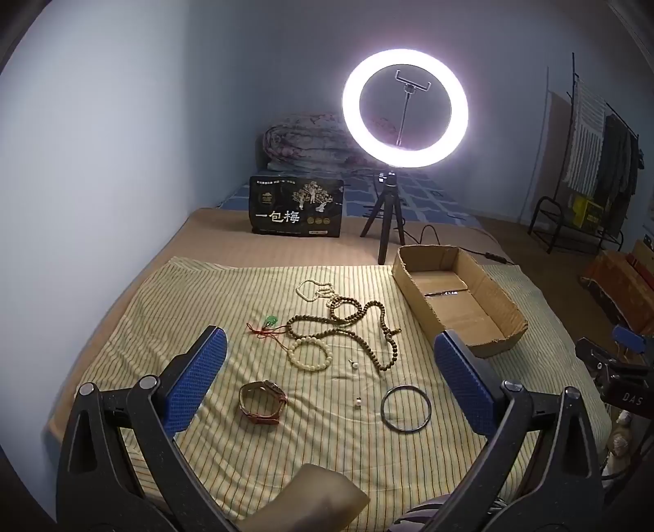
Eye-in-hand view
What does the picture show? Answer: Two gripper jaws with blue pads reach over a striped cloth holding beads, bracelets and a watch, beside an open cardboard box and under a lit ring light.
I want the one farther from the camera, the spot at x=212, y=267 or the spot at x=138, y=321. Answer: The spot at x=212, y=267
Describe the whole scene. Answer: A striped cloth is spread over a bed-like surface, with beaded jewelry, a watch, a dark ring-shaped band and an open cardboard box on it. Behind it are a black package, a glowing ring light on a tripod and folded bedding. A rack with hanging clothes stands at the right of the room, and black gripper jaws with blue pads are in the foreground.
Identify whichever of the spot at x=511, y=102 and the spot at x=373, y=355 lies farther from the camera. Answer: The spot at x=511, y=102
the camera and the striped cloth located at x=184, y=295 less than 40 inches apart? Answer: Yep
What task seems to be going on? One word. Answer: Sorting
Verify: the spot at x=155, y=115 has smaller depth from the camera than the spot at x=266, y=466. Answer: Nope
